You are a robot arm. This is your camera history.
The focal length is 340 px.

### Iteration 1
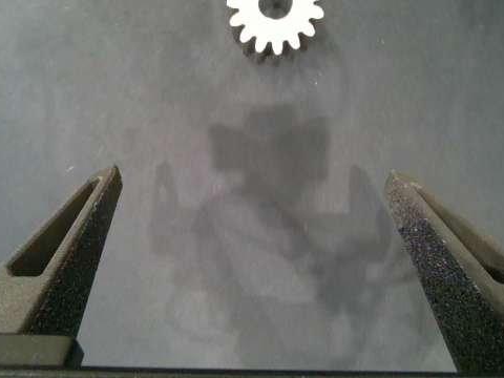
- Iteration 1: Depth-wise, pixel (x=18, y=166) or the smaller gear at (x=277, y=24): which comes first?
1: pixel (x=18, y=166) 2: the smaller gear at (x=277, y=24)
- 2
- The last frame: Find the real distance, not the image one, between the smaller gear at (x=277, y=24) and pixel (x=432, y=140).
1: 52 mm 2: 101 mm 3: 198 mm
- 2

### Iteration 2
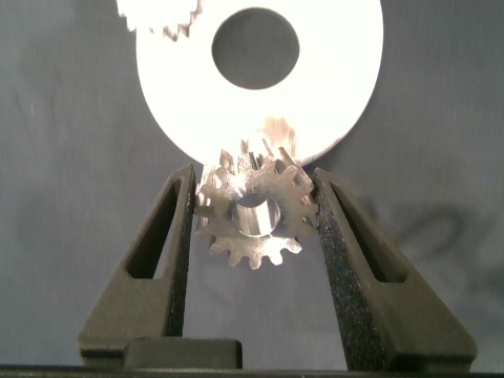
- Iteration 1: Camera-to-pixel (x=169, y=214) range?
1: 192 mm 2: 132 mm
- 1
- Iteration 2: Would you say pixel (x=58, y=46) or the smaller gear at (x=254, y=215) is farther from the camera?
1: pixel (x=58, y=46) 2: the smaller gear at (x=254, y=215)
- 1
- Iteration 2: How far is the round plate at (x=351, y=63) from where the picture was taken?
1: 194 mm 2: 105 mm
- 1
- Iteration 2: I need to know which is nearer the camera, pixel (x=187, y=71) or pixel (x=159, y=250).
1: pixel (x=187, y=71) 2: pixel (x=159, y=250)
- 2
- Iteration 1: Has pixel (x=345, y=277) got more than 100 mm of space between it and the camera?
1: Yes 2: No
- 1
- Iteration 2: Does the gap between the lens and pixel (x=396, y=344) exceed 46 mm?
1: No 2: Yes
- 2
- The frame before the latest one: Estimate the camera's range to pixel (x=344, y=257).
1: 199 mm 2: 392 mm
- 1
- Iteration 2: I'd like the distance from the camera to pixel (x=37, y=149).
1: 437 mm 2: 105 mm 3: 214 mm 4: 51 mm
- 3
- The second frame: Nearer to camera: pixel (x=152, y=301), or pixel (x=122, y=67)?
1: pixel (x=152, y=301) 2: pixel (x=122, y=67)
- 1
